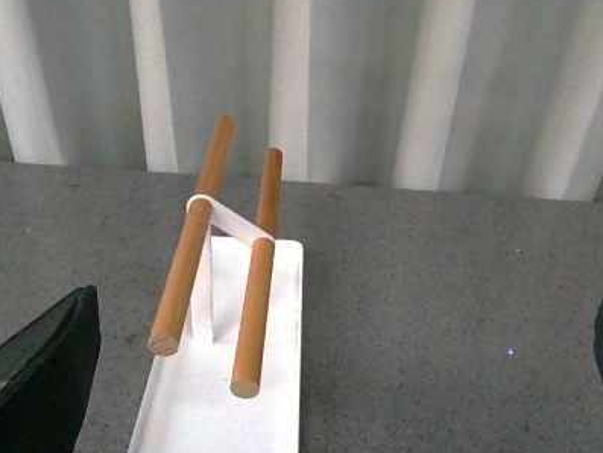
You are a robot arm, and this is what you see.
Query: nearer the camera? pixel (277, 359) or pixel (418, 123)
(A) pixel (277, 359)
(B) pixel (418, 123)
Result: A
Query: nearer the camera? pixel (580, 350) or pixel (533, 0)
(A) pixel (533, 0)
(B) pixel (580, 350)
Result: B
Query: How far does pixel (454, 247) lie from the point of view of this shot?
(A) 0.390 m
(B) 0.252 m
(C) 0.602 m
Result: C
